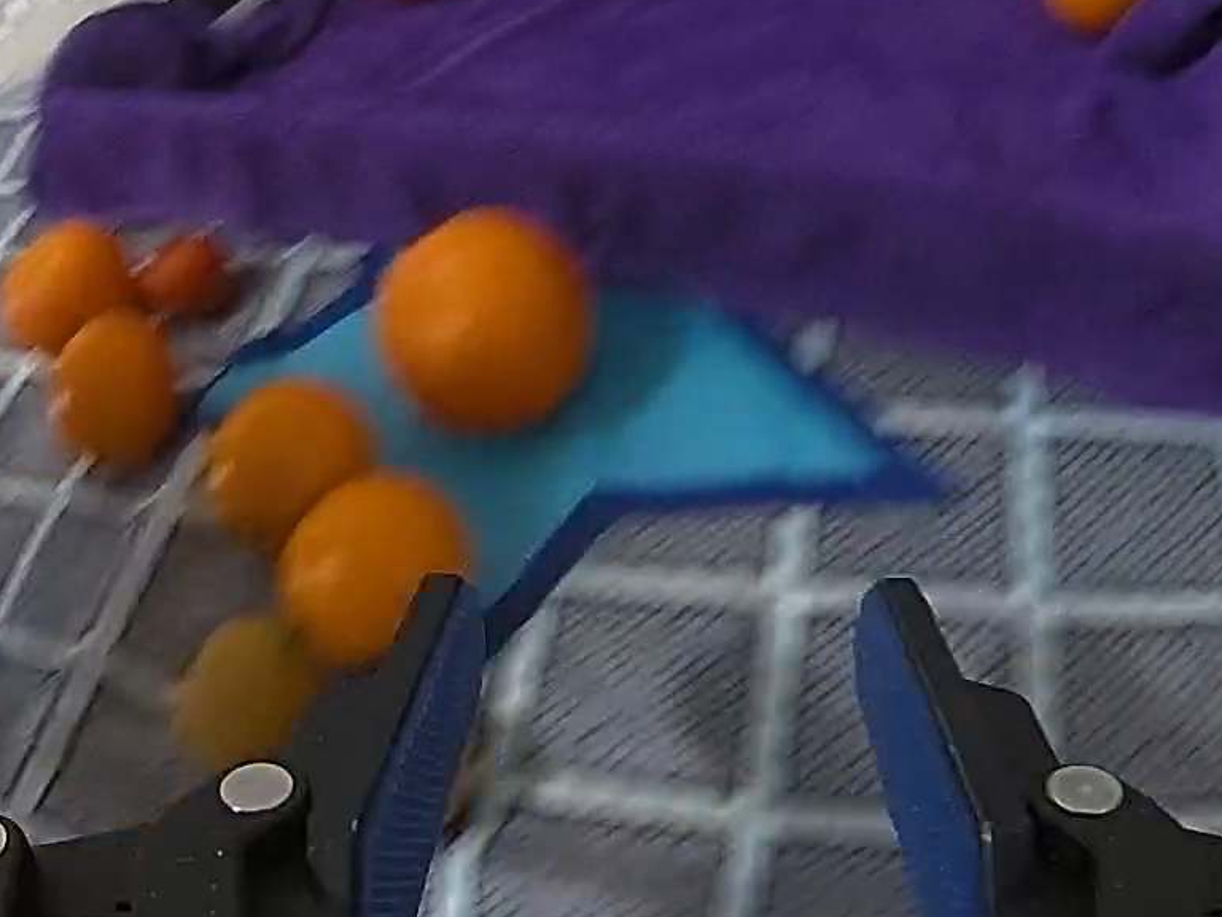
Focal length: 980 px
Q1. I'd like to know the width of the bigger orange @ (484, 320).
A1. 4.0cm

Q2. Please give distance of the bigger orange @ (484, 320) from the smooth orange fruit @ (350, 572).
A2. 5.1cm

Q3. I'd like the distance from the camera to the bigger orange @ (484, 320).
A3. 17.4cm

